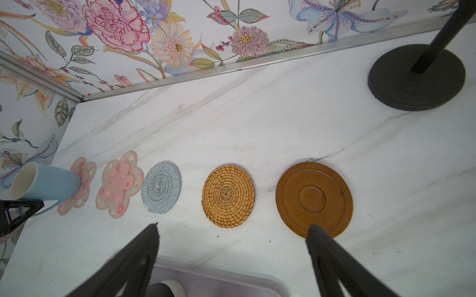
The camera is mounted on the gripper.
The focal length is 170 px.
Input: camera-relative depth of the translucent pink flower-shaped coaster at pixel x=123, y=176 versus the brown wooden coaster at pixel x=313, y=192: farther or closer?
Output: farther
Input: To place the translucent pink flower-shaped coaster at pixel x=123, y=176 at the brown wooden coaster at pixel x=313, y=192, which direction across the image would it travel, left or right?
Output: right
